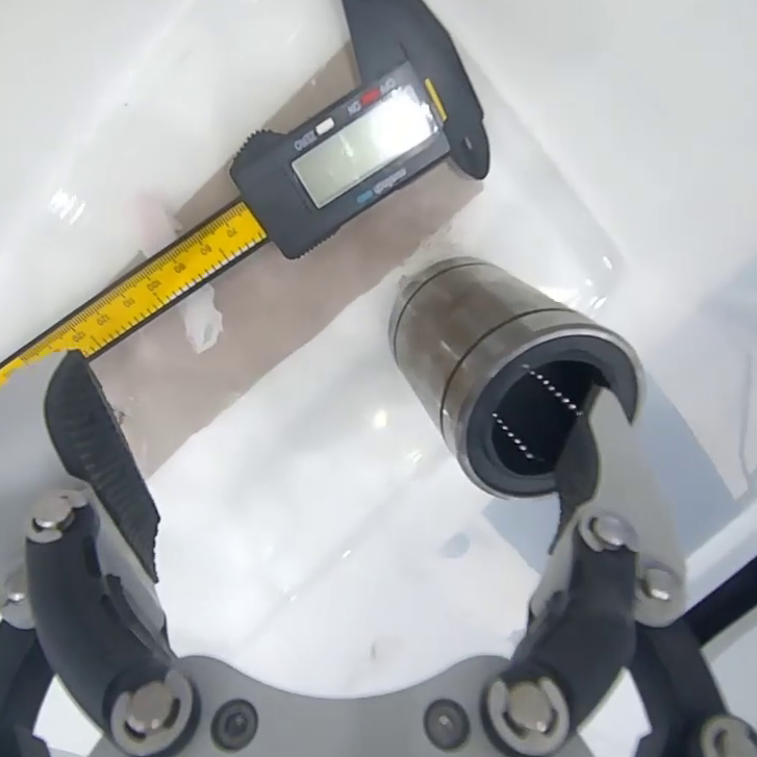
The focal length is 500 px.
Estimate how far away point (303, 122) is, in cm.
15.1
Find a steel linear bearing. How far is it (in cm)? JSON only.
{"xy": [498, 360], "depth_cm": 11.6}
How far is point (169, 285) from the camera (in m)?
0.155
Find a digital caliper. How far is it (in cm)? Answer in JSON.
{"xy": [343, 169], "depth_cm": 14.2}
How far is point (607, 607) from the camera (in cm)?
7.6
